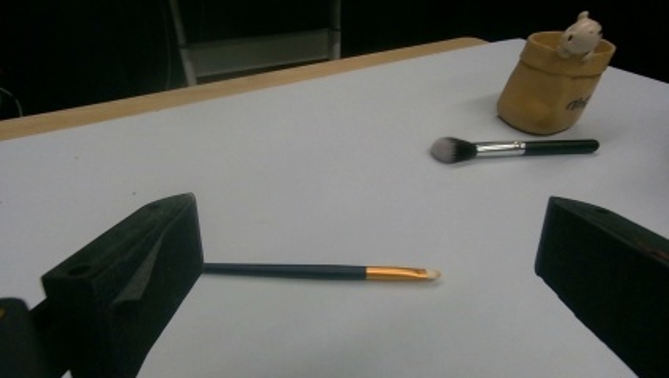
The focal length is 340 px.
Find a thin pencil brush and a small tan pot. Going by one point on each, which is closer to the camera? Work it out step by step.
Thin pencil brush: at (281, 271), depth ≈ 19.9 cm
Small tan pot: at (549, 88), depth ≈ 30.6 cm
Comparison: 19.9 < 30.6
Closer to the camera: thin pencil brush
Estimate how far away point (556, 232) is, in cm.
8.5
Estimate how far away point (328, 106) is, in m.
0.375
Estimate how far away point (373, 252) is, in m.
0.216
